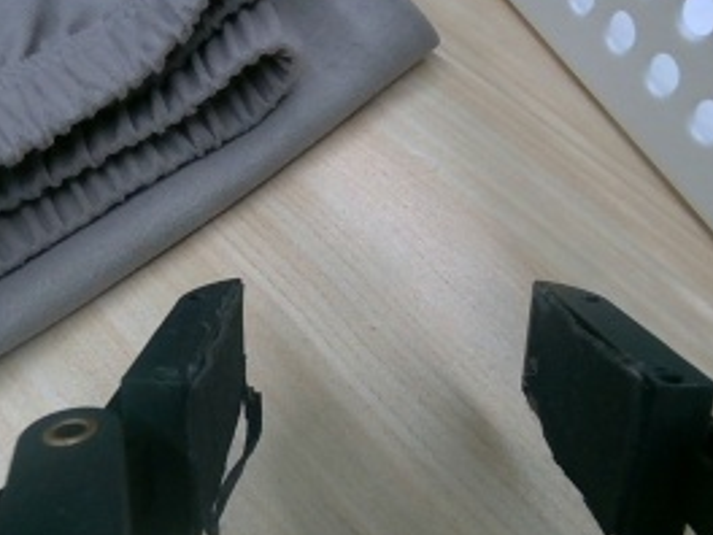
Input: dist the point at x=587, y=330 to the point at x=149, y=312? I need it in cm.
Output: 9.1 cm
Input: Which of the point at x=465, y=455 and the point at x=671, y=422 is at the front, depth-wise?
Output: the point at x=671, y=422
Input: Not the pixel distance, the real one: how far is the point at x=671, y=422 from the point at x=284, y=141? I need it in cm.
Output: 10.4 cm
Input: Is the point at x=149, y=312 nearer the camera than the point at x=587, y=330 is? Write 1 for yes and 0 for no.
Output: 0
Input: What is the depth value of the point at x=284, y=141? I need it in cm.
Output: 14.3 cm
